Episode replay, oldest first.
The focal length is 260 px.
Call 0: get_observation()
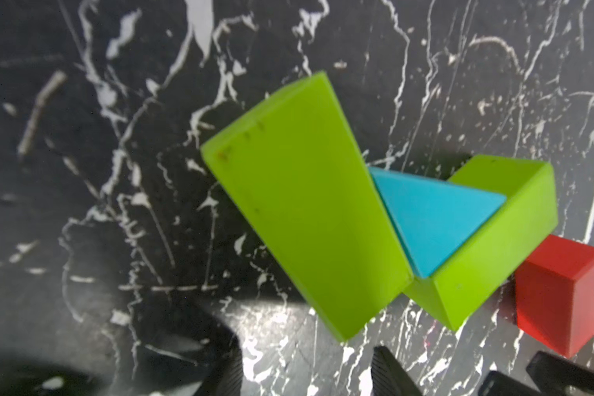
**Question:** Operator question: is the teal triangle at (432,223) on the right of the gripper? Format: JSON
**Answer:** {"result": true}

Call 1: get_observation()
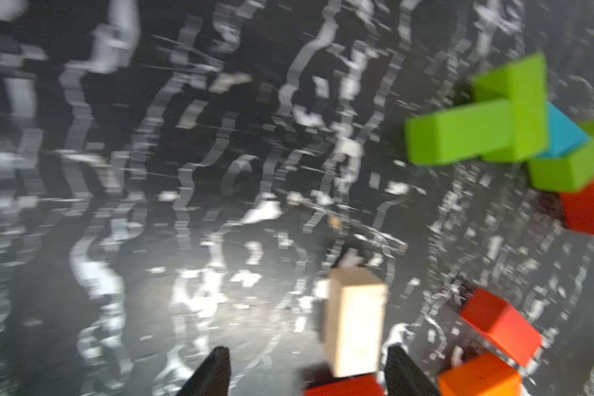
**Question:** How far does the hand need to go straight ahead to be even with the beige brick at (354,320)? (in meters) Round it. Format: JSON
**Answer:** {"result_m": 0.06}

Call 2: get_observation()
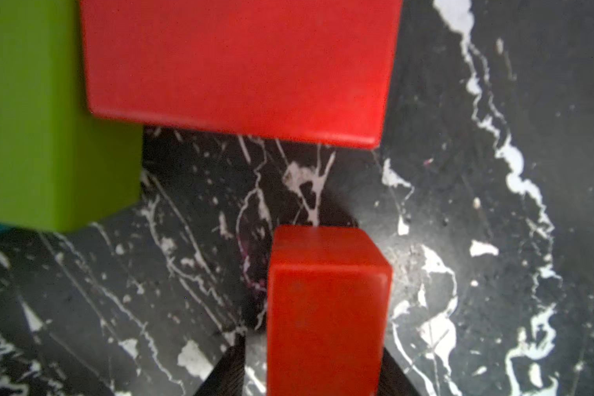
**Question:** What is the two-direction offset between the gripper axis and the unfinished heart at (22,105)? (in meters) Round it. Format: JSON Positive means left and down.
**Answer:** {"left_m": 0.05, "down_m": -0.08}

